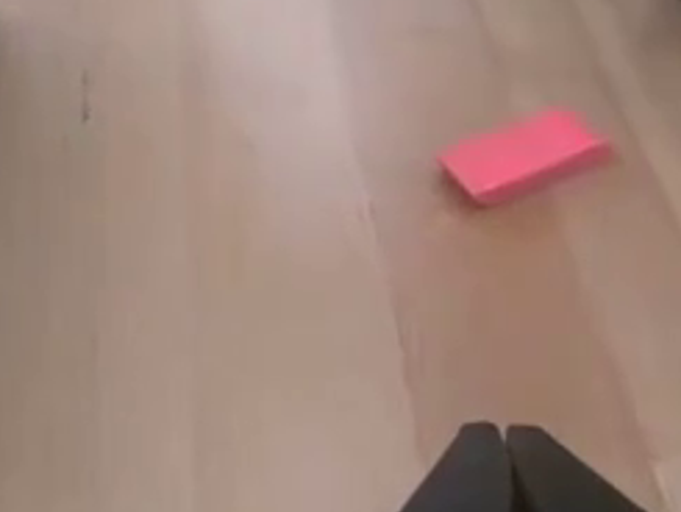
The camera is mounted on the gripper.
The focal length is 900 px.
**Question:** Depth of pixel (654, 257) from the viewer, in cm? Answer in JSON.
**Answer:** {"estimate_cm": 22.8}

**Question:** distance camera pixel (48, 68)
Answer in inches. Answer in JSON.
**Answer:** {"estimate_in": 11.0}

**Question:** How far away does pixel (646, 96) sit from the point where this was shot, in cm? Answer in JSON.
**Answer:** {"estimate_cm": 27.5}

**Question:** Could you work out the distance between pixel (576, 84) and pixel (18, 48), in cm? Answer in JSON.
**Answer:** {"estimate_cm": 16.8}

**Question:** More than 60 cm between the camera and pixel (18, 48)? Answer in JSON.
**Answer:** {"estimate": false}

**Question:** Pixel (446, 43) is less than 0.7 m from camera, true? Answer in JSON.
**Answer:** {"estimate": true}

